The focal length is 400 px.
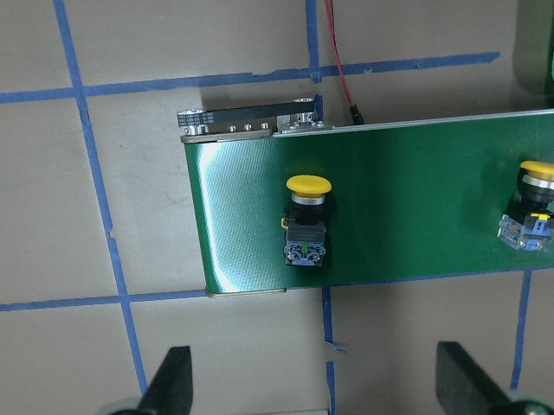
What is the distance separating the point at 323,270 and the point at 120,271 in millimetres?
241

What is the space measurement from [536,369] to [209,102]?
0.53 meters

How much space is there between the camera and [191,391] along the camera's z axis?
0.482ft

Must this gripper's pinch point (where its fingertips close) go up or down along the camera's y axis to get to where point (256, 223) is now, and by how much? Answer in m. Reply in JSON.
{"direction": "up", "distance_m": 0.044}

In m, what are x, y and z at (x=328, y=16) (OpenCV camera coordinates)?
(0.047, -0.185, 0.385)

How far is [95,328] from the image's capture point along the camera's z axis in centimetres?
49.1

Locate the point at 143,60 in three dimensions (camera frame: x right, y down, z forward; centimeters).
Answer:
(-13.4, -14.7, 39.6)

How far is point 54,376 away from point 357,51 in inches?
20.98

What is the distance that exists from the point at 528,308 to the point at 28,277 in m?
0.60

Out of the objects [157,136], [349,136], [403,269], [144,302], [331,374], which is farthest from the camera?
[331,374]

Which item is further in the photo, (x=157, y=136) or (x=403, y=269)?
(x=157, y=136)

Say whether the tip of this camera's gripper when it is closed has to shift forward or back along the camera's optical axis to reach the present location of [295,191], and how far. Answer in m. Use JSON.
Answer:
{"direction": "forward", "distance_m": 0.196}

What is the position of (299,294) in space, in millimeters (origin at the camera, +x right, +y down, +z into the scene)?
(25, 102, 480)

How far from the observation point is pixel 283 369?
51.3 cm

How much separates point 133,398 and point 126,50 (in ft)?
1.40

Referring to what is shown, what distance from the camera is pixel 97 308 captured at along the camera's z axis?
482 mm

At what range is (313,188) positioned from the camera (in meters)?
0.35

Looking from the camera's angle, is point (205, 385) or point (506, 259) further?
point (205, 385)

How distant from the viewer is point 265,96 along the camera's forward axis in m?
0.41

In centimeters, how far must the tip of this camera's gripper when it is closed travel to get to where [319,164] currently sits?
22.1

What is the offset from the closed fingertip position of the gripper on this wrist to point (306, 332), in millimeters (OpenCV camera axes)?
(22, 95, 336)

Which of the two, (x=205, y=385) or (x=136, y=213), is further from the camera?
(x=205, y=385)

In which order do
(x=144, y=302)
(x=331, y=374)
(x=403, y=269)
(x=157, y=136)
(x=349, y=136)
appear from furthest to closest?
(x=331, y=374) > (x=144, y=302) > (x=157, y=136) > (x=403, y=269) > (x=349, y=136)

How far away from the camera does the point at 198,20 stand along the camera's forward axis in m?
0.39

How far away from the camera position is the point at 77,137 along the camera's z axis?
418mm

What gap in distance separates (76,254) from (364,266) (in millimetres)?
323

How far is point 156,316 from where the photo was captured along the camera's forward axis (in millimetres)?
487
